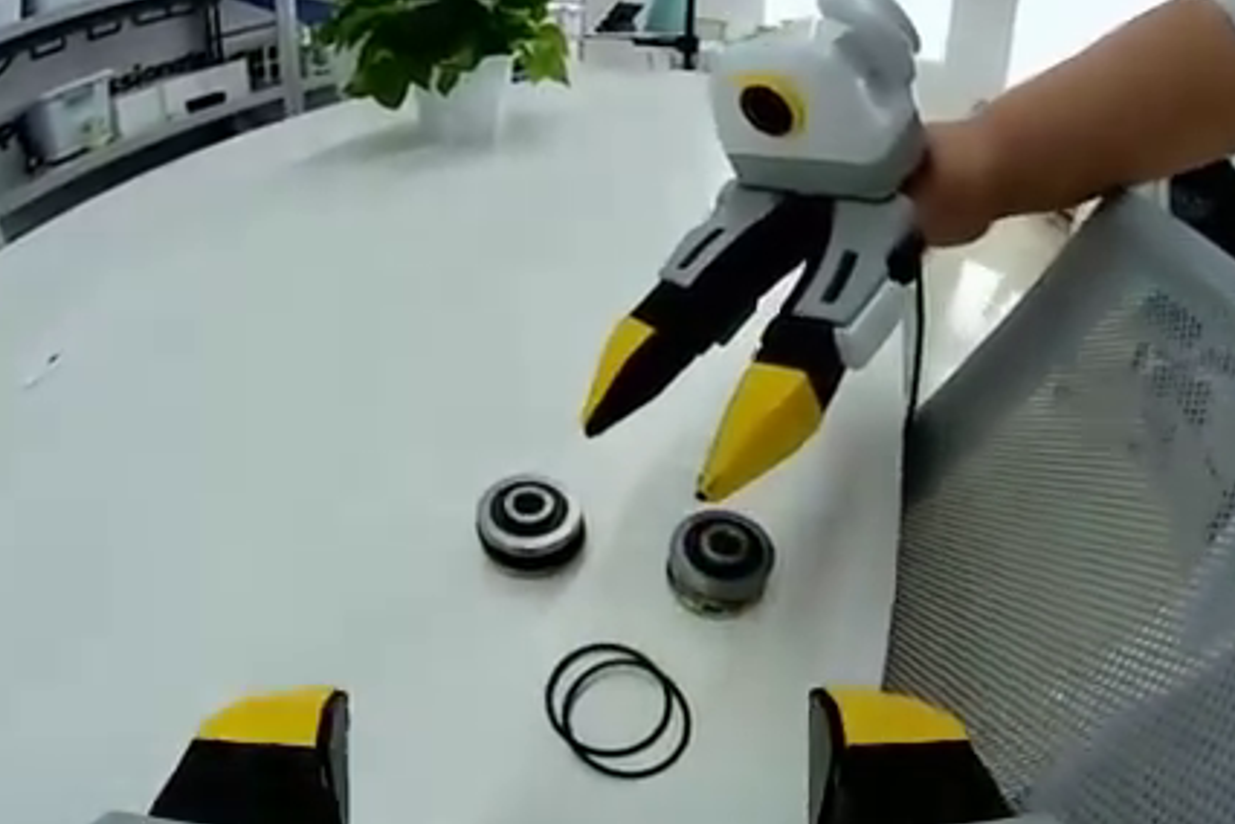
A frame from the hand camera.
true width of the small metal wheel near [531, 529] - 4.2cm.
the small metal wheel near [531, 529] to the potted plant near [439, 27] dist - 73.3cm.
